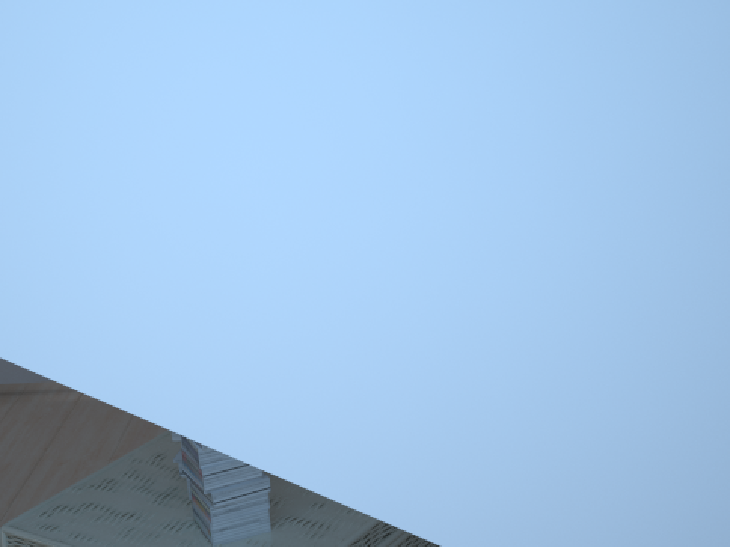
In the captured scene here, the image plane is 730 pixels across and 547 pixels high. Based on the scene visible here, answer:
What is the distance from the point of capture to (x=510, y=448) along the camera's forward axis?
41cm

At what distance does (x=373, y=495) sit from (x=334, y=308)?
6cm

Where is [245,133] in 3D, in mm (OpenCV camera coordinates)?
(-34, -40, 381)

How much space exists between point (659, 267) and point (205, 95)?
0.14 metres

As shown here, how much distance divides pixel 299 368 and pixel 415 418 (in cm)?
4

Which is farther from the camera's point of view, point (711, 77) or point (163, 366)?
point (163, 366)

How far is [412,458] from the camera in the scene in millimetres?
409

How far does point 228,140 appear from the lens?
0.38 metres

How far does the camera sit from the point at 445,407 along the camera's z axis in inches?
15.9

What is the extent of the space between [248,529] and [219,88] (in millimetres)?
2472

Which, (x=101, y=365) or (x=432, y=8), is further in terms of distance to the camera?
(x=101, y=365)

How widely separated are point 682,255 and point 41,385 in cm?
489

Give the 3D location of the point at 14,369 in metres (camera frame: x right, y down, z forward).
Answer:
(-1.35, 0.37, 5.06)

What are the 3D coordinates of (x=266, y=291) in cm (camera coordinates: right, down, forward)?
(-3, 1, 40)

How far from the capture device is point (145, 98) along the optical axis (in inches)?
14.9

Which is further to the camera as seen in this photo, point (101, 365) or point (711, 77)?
point (101, 365)

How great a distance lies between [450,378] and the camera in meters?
0.40

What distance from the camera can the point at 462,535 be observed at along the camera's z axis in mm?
416

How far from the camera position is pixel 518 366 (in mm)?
399

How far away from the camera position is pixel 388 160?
0.38m

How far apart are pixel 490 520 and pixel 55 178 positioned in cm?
17
